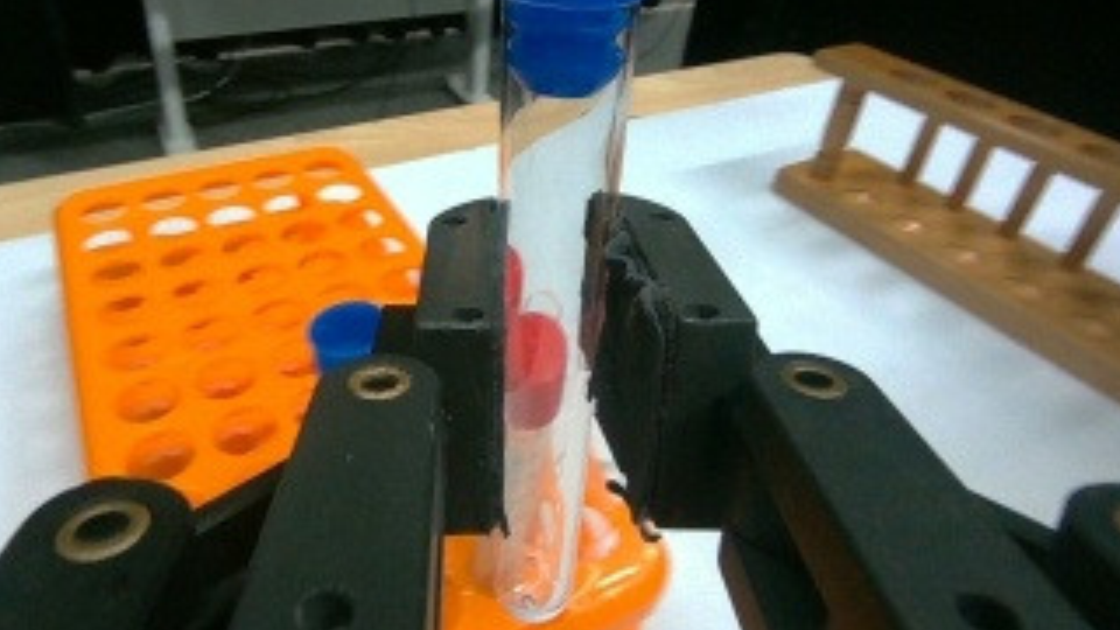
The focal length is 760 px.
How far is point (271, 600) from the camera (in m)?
0.047
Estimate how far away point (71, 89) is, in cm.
149.0
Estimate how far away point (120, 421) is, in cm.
21.1
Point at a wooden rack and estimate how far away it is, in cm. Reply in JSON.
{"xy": [1090, 320], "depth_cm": 33.2}
